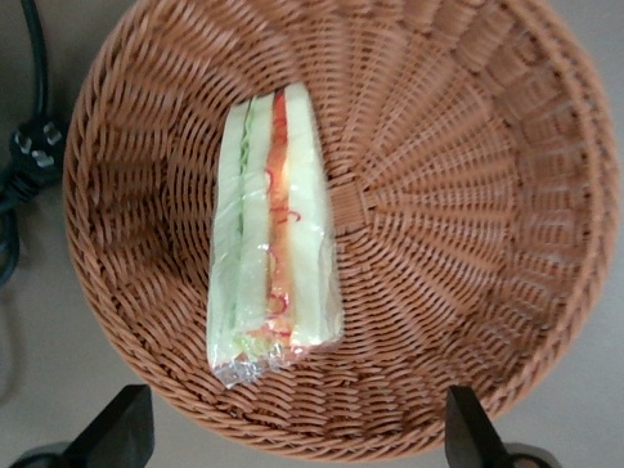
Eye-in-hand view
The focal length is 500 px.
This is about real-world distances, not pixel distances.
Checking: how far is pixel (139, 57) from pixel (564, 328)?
26.8 cm.

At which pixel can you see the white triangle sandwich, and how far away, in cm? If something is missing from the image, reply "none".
(274, 241), 22.4 cm

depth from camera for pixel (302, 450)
29.6 cm.

